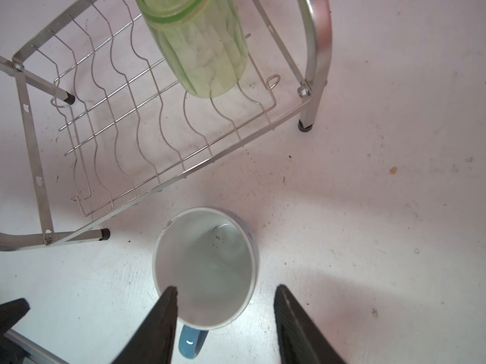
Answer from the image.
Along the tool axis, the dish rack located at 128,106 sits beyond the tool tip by 0.270 m.
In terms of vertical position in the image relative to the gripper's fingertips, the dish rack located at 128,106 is further up.
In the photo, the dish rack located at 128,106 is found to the left of the gripper.
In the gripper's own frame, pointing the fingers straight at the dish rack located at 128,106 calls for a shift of 0.140 m to the left and 0.039 m up.
